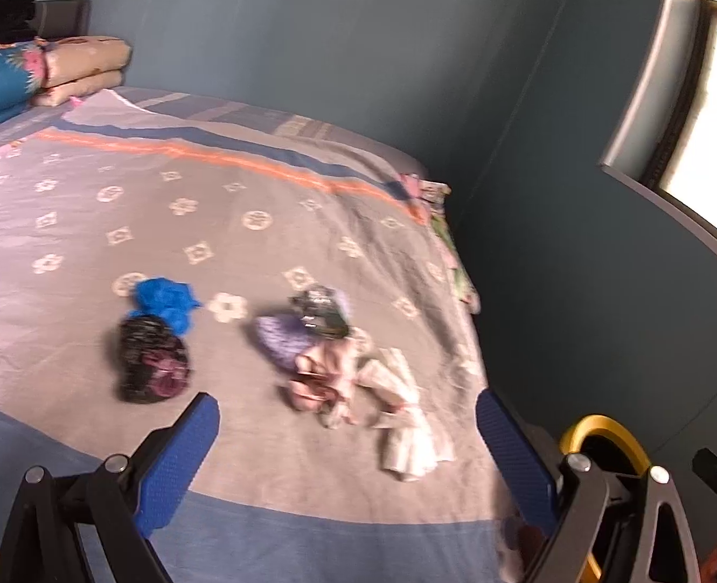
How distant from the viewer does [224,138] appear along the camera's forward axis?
2.304 ft

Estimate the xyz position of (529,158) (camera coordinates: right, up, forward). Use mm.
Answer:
(710, 553, 1156)

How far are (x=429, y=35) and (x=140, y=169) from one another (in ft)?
4.584

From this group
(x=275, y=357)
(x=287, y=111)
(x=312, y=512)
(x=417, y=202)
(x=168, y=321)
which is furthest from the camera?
(x=287, y=111)

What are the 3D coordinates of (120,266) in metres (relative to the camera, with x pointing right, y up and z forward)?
(-0.316, 0.036, 0.357)

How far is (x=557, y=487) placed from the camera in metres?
0.061

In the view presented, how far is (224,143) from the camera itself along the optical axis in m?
0.689

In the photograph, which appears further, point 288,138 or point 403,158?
point 403,158

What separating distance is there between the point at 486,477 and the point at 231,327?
1.093ft

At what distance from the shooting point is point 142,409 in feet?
0.782

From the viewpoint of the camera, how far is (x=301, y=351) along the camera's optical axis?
0.336m

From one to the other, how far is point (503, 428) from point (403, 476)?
226mm

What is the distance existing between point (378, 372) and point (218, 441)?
181 millimetres

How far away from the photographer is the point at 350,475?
0.267m

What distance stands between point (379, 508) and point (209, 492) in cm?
14.6

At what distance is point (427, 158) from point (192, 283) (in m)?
1.465

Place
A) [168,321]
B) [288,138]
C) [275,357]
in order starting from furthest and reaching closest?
[288,138]
[275,357]
[168,321]

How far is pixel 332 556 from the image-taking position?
7.84 inches

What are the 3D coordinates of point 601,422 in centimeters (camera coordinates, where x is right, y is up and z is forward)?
(34.1, -17.7, 34.1)

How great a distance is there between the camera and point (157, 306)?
0.991 feet

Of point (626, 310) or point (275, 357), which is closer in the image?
point (275, 357)

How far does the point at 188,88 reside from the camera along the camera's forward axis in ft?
4.476

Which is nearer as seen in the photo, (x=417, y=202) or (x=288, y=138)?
(x=417, y=202)
